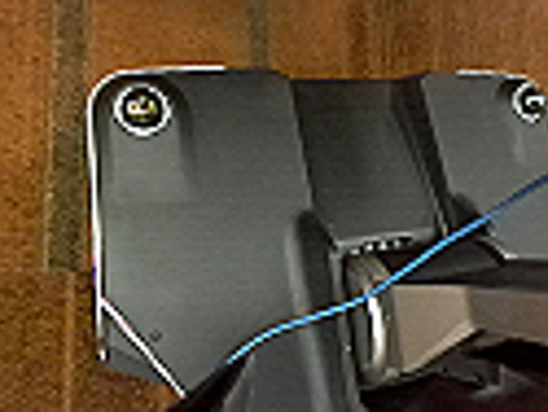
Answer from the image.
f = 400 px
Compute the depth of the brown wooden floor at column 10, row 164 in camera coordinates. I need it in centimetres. 64.5
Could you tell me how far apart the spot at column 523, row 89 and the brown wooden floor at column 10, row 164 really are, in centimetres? 77.6
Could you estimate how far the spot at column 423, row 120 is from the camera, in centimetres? 52.5
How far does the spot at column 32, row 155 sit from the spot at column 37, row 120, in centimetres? 5.6
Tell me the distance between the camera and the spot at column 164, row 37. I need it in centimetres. 72.1
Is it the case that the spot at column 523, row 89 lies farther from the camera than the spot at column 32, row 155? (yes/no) no
